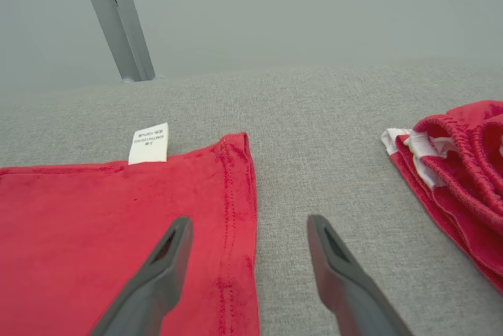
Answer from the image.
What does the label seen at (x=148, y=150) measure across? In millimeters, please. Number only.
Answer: 25
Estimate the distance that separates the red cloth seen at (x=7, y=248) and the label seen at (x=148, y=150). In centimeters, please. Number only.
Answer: 10.3
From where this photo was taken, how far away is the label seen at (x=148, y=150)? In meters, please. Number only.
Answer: 0.199
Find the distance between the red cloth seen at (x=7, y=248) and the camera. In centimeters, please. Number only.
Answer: 16.8
